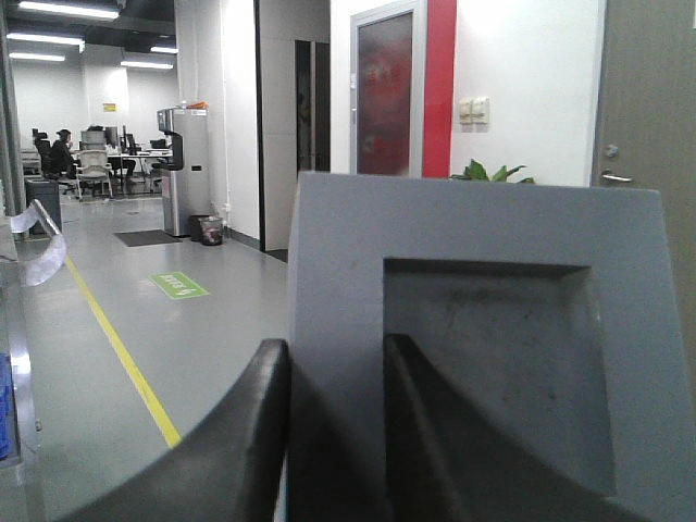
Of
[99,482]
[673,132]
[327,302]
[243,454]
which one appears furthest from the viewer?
[673,132]

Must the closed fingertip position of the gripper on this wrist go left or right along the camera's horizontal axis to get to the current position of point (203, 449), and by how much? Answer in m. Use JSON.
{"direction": "left", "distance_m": 0.019}

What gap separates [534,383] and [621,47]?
249.3 cm

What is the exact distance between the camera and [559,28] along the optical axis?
2.435 m

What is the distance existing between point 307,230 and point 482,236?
4.2 cm

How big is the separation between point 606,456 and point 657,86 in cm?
238.9

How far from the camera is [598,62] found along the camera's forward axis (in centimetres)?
229.8

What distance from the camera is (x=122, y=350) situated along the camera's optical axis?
2.847 m

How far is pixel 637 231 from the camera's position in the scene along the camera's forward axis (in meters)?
0.135

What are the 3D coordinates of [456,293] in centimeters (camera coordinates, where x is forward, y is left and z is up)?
(13.1, -2.8, -1.3)

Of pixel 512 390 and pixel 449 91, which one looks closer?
pixel 512 390

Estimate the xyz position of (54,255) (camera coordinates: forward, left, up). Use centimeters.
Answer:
(121.7, 64.0, -3.8)

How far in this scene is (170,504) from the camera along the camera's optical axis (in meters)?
0.062

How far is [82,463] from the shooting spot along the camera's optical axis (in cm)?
190.0

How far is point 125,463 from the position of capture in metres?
1.902

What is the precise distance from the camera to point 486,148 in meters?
2.842

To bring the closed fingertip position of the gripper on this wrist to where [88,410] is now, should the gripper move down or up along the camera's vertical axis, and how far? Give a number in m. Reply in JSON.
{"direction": "down", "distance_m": 0.686}

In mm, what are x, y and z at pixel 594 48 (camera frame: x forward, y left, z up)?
(2308, -1075, 804)

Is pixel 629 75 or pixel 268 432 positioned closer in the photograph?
pixel 268 432

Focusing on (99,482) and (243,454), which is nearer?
(243,454)

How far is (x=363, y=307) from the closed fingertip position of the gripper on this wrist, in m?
0.015

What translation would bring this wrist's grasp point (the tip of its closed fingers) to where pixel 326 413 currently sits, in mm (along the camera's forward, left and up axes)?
(-7, 3, -7)

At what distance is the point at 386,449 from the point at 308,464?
0.053 ft

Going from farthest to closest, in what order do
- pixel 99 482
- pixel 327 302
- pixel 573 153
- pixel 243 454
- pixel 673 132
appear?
pixel 573 153 > pixel 673 132 > pixel 99 482 > pixel 327 302 > pixel 243 454

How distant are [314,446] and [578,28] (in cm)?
265.5

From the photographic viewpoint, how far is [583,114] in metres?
2.372

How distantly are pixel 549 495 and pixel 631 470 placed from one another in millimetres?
76
